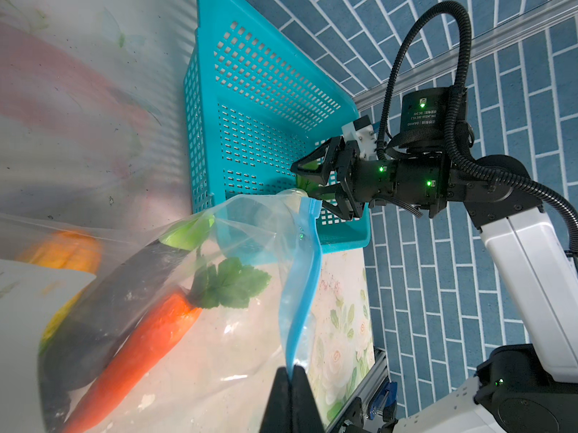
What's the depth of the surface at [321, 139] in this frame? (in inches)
approx. 20.6 in
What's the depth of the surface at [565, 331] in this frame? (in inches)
approx. 9.1 in
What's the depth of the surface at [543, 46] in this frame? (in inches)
approx. 21.3 in
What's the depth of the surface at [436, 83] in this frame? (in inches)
approx. 25.8 in
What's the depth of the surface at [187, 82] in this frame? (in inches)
approx. 12.4 in
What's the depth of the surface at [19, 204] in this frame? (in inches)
approx. 7.7 in
